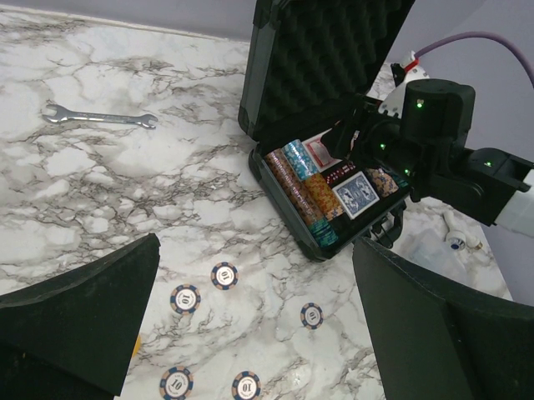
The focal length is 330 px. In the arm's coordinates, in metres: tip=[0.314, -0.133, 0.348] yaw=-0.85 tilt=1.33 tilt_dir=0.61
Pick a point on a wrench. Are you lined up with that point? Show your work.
Wrench: at (63, 114)
Going straight down, the gripper lands at: (157, 315)
Offset right in the image ≈ -0.166 m
Offset up in the image ≈ 0.263 m
Image right, in the arm's axes = (cos(yaw), sin(yaw)) = (cos(-0.85), sin(-0.85)) = (0.660, -0.751)
Image up, in the arm's axes = (-sin(yaw), cos(yaw)) = (0.751, 0.660)
Move = offset right × image right + offset up × image up = -0.166 × (0.660, -0.751) + 0.263 × (0.751, 0.660) = (0.088, 0.298) m
Target = tip + move = (0.314, -0.133) + (0.088, 0.298) = (0.402, 0.165) m
Distance to move = √(0.088² + 0.298²) = 0.311 m
Lined up (within 0.02 m)? 0.311 ≥ 0.02, so no
